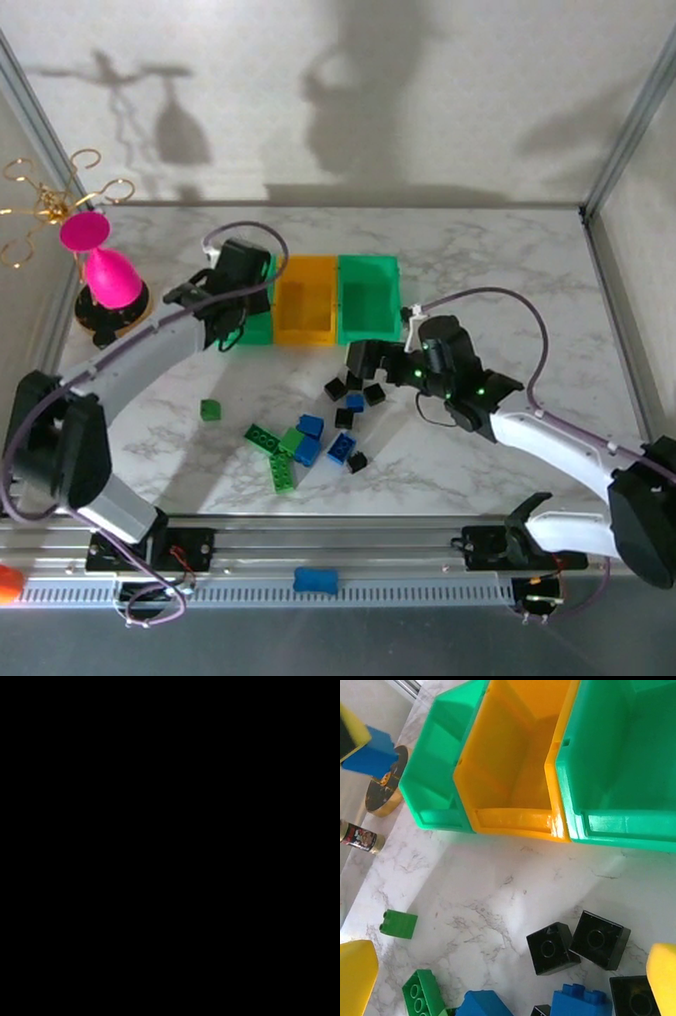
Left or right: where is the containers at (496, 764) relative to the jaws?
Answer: Left.
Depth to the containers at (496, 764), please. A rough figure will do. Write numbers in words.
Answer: Thirty-one centimetres.
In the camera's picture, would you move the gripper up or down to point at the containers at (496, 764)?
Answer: Up.
